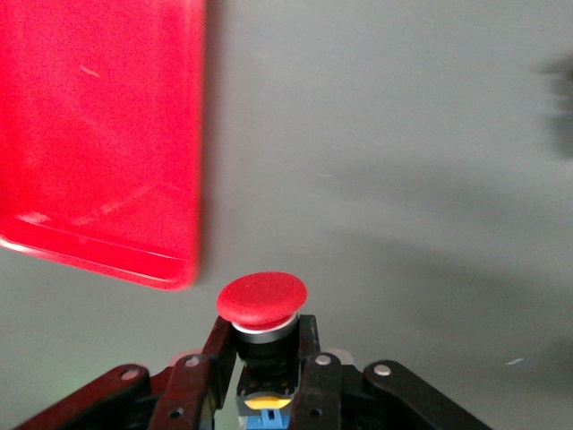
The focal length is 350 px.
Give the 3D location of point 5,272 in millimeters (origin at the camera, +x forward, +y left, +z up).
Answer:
(469, 387, -74)

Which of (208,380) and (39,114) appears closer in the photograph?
(208,380)

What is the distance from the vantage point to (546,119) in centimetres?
26.8

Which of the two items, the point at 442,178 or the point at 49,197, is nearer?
the point at 442,178

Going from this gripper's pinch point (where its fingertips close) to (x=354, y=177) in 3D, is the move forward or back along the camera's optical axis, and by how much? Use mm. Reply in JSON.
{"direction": "forward", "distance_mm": 153}

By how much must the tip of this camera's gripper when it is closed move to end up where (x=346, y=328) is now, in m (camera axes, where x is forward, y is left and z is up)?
(0.225, -0.074, -0.061)

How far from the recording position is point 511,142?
0.916ft

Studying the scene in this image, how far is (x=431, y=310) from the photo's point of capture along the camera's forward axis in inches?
14.08

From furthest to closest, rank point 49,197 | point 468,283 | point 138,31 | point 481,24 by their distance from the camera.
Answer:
point 49,197
point 468,283
point 138,31
point 481,24

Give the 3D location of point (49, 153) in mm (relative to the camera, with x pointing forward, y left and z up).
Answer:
(373, 260, 71)

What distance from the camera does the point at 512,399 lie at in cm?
38.2

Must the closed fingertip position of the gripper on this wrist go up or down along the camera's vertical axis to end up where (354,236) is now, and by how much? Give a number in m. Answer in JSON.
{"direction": "up", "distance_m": 0.044}

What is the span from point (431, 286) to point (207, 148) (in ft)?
0.853

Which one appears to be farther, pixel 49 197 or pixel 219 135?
pixel 49 197

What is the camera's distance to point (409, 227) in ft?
1.069

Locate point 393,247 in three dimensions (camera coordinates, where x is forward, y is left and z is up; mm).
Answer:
(338, -101, -28)

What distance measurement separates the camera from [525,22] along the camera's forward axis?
9.70 inches

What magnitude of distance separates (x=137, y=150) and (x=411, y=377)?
331 mm

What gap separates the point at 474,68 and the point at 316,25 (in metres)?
0.127

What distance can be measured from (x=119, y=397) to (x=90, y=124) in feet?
1.071

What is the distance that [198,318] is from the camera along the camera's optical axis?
429 mm

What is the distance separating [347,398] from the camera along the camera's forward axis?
10.6 cm

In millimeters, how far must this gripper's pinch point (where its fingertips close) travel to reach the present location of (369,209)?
197

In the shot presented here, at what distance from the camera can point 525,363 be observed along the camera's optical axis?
36.0 cm

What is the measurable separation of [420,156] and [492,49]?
9.2 centimetres

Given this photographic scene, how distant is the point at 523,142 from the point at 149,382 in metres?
0.309

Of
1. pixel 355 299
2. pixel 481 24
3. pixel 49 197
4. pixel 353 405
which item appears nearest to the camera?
pixel 353 405
